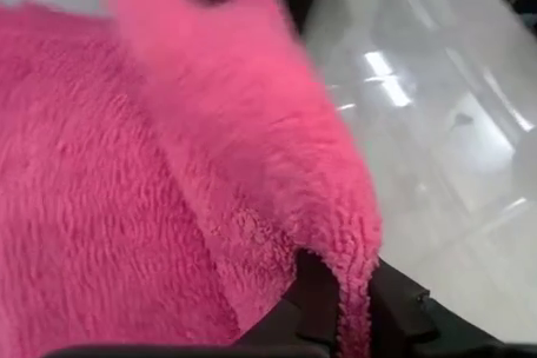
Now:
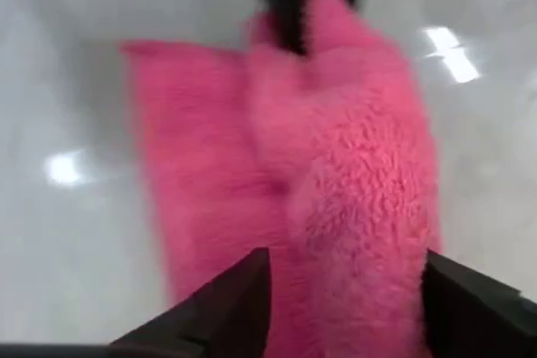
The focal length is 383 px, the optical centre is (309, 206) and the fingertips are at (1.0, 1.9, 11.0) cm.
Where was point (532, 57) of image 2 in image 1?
[458, 86]
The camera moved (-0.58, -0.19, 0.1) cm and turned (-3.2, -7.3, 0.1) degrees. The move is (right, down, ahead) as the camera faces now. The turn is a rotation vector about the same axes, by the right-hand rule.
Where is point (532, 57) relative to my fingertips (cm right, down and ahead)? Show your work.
Match in image 1: (458, 86)
Lens distortion: small, but the point shifts too little to triangulate reliably
Depth ≈ 21.1 cm
Right of the camera ≈ 12.5 cm
Down from the camera ≈ -8.3 cm
Offset = (right, down, depth) - fingertips = (12.5, -8.3, 21.1) - (1.0, 1.9, 11.0) = (11.5, -10.2, 10.1) cm
Between the fingers? no
